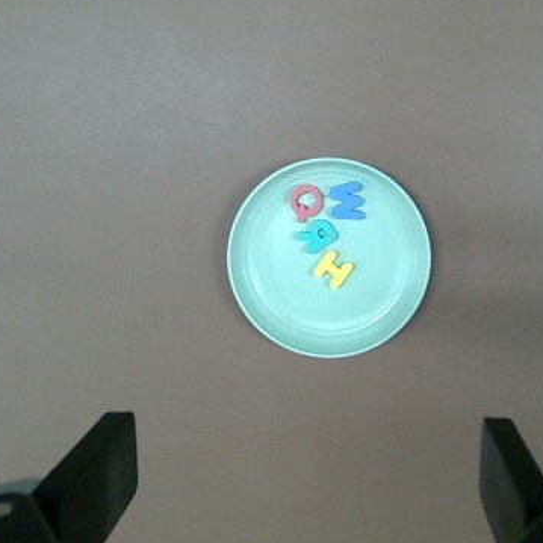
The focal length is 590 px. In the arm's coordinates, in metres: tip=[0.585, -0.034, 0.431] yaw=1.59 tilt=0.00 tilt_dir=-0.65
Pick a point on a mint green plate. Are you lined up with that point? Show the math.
Mint green plate: pixel (319, 321)
Where the gripper would land: (337, 249)
Offset right in the image ~ -0.019 m
Offset up in the image ~ -0.075 m
Image right, in the arm's axes = (cos(yaw), sin(yaw)) = (cos(1.59), sin(1.59)) = (-0.019, 1.000)
Image up, in the arm's axes = (-sin(yaw), cos(yaw)) = (-1.000, -0.019)
Move = offset right * image right + offset up * image up = -0.019 * (-0.019, 1.000) + (-0.075) * (-1.000, -0.019) = (0.075, -0.018) m
New position = tip + move = (0.585, -0.034) + (0.075, -0.018) = (0.660, -0.052) m
Length of the move = sqrt(0.075**2 + (-0.018)**2) = 0.077 m
Lined up (within 0.02 m)? 0.077 >= 0.02, so no
